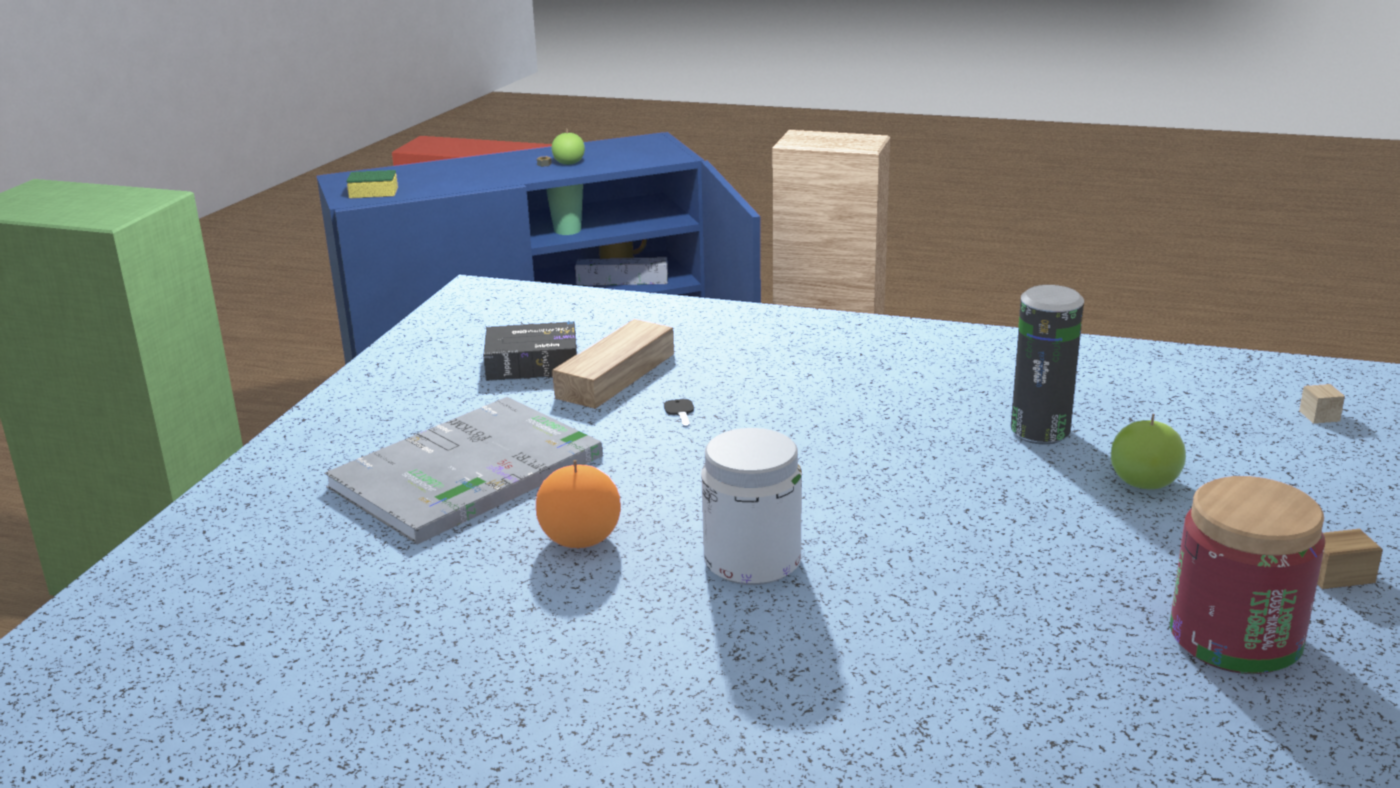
Distance of the spot at (x=22, y=337) from the lens in inches? Reply in plain English.
=> In camera coordinates, the spot at (x=22, y=337) has a depth of 94.7 inches.
Figure out whether the box at (x=527, y=349) or the block at (x=1349, y=559) is nearer the camera. Reply in plain English.
=> Of the block at (x=1349, y=559) and the box at (x=527, y=349), nearest the camera position is the block.
how far the box at (x=527, y=349) from the jar at (x=752, y=506)
In inches, please. Reply in plain English.
=> The box at (x=527, y=349) and the jar at (x=752, y=506) sit about 17.3 inches from each other.
What's the camera depth reading for the jar at (x=752, y=506) in inches? Reply in plain English.
=> Looking through the camera, the jar at (x=752, y=506) is about 39.9 inches away.
I'd like the distance from the camera to the spot at (x=450, y=489). In inches, please. Reply in plain English.
=> Seen from the camera, the spot at (x=450, y=489) lies at a depth of 45.8 inches.
The spot at (x=502, y=382) and the block at (x=1349, y=559): distance in inches? Reply in plain English.
=> The Euclidean distance from the spot at (x=502, y=382) to the block at (x=1349, y=559) measures 30.4 inches.
Report the depth value at the spot at (x=259, y=502). In inches, please. Reply in plain English.
=> The distance between the lens and the spot at (x=259, y=502) is 46.6 inches.
